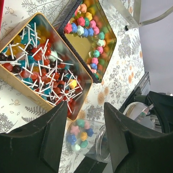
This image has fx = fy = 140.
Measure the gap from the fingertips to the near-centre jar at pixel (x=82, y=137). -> Approx. 19.5 cm.
